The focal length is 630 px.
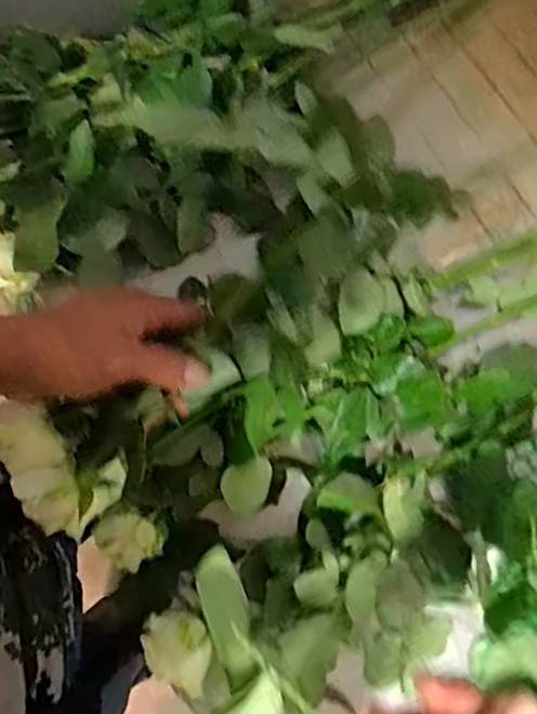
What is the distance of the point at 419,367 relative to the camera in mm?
536

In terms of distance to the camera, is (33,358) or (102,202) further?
(102,202)

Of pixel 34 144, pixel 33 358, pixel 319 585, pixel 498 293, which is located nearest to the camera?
pixel 33 358

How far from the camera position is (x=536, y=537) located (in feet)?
1.792

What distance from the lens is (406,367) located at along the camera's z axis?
1.766 ft

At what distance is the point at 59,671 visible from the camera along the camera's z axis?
43.8cm

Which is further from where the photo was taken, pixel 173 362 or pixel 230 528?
pixel 230 528

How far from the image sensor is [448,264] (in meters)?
0.600

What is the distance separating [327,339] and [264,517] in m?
0.211

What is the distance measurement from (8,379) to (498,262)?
1.486ft

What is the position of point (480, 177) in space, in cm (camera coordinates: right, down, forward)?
(21.1, -17.9, 63.5)

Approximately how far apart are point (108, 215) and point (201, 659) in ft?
1.217

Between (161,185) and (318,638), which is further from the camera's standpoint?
(161,185)

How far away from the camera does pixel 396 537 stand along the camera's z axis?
1.667 feet

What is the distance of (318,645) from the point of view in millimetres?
493

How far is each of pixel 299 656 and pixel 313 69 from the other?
0.527m

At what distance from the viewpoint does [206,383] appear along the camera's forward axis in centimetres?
38.8

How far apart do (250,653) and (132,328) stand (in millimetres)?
188

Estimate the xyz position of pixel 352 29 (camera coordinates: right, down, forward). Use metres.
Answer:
(0.085, -0.334, 0.636)

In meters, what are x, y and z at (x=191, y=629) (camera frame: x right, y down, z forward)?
(-0.060, 0.208, 0.493)

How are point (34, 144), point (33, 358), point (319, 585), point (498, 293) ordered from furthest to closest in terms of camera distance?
point (498, 293) → point (34, 144) → point (319, 585) → point (33, 358)

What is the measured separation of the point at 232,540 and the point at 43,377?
0.836 feet

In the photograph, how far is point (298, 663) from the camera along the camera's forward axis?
47.6cm
